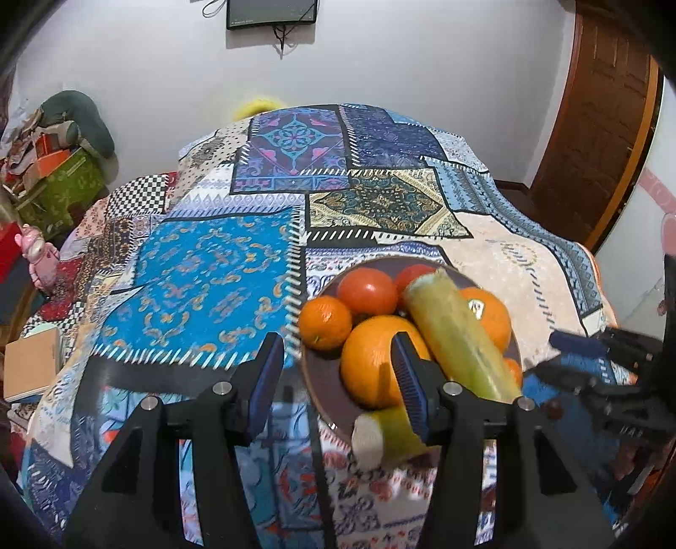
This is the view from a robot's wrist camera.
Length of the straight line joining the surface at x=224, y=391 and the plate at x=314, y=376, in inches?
4.2 in

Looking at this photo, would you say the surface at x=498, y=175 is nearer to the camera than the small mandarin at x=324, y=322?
no

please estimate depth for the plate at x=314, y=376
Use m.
0.170 m

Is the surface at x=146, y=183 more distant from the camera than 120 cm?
no

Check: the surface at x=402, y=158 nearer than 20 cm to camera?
no

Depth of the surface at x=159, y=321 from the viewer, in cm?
20.0 cm

